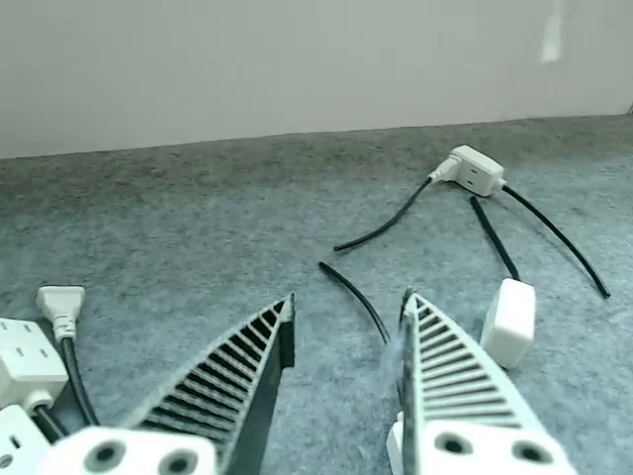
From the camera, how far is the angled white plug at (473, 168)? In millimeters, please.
About 398 millimeters from the camera.
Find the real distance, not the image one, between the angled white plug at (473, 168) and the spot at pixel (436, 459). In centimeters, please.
~36.2 centimeters
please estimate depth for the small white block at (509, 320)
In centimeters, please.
Somewhere near 23.6 centimeters.
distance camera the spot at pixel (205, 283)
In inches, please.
Estimated at 11.1 inches.
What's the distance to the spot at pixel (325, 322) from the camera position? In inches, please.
The depth is 10.4 inches.
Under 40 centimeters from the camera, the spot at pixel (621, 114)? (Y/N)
N
